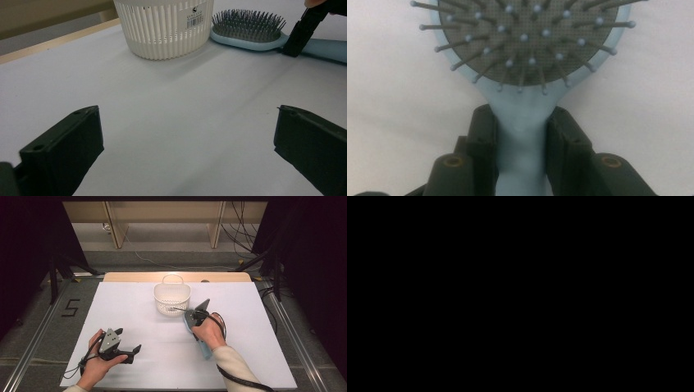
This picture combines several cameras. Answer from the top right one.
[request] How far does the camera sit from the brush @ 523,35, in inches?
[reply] 2.9
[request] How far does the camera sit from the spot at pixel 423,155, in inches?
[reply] 4.6
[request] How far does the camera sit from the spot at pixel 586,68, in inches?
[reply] 3.0
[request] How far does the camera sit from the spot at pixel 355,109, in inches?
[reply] 4.4
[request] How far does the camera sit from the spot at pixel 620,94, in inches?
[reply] 4.4
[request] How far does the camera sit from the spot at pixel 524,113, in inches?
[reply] 3.2
